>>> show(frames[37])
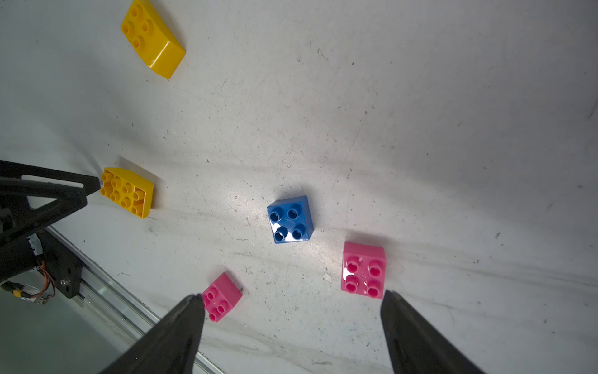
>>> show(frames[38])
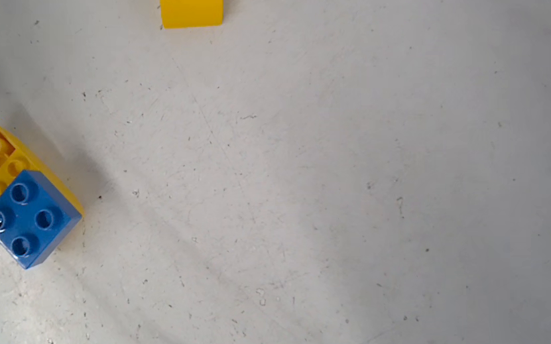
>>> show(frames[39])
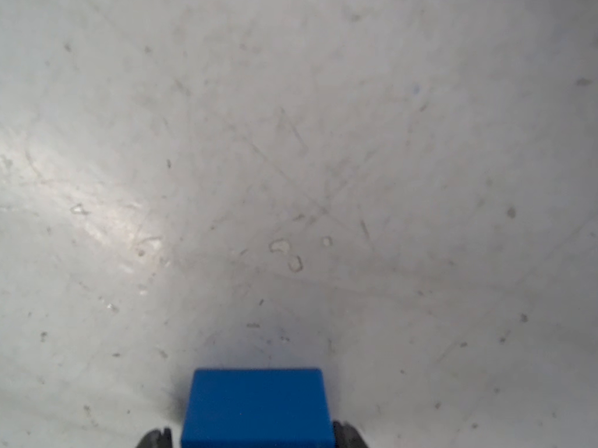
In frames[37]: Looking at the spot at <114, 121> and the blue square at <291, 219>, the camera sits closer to the blue square at <291, 219>.
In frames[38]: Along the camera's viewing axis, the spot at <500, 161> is 0.263 meters out.
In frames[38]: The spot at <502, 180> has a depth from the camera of 0.263 meters.
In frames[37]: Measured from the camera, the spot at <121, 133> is 0.242 meters away.
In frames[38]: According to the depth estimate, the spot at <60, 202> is 0.193 meters from the camera.
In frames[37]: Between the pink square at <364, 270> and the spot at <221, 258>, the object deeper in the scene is the spot at <221, 258>.
